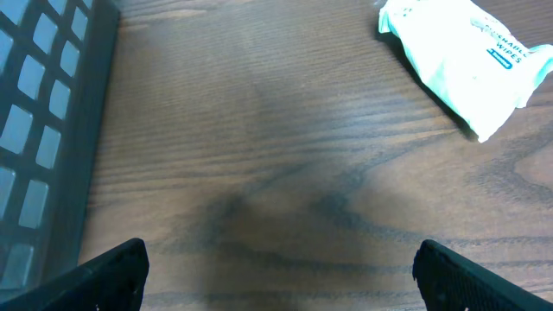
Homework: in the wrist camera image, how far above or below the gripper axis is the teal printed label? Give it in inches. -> Up 2.0 in.
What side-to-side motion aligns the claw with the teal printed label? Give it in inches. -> Right 5.4 in.
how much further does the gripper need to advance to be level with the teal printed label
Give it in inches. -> 4.4 in.
